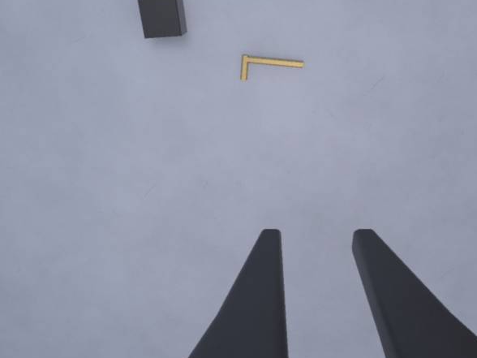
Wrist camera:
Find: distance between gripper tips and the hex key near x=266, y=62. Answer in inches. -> 9.8 inches
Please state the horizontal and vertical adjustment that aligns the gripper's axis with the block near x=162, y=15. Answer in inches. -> 3.8 inches to the left, 1.8 inches up
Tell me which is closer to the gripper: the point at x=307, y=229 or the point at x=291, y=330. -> the point at x=307, y=229
